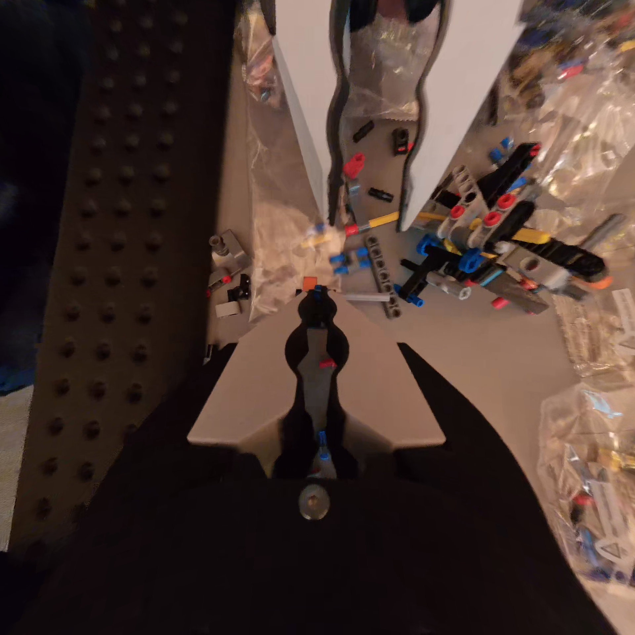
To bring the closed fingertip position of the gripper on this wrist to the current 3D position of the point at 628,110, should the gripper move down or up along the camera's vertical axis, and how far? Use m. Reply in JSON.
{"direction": "up", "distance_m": 0.113}

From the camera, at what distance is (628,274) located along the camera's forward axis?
6.24 inches

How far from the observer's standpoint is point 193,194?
0.547 ft

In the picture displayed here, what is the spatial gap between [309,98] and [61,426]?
207mm

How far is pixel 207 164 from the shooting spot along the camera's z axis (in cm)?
17.3

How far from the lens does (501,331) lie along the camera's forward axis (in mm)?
164

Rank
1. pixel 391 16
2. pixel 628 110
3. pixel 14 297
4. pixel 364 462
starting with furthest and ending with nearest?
pixel 14 297 → pixel 628 110 → pixel 391 16 → pixel 364 462

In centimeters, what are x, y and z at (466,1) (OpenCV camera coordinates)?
(4.2, -8.9, 7.5)

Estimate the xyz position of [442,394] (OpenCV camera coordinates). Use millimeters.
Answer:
(36, 22, 76)

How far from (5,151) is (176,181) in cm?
17.3

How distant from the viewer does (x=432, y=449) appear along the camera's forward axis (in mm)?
63

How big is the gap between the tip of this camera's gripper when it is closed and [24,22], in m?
0.457

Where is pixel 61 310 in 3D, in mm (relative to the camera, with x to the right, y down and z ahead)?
(-155, -4, 161)

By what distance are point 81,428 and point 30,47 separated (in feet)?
1.360

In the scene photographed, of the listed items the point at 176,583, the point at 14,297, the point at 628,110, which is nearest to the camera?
the point at 176,583

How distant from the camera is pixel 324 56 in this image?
0.287 feet

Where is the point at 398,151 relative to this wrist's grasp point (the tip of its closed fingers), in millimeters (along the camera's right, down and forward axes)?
(54, -96, 26)

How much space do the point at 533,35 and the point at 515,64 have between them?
1.7cm

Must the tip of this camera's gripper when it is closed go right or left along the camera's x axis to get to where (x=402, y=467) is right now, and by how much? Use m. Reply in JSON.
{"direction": "right", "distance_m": 0.018}

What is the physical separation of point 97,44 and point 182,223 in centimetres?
14.6

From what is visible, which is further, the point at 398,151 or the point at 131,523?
the point at 398,151

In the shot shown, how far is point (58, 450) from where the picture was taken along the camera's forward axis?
0.490 ft

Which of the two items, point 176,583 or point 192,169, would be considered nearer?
point 176,583

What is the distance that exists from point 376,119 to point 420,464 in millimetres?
213

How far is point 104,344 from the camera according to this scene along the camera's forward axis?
15.5 centimetres

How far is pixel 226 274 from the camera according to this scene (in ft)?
0.561

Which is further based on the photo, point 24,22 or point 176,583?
point 24,22
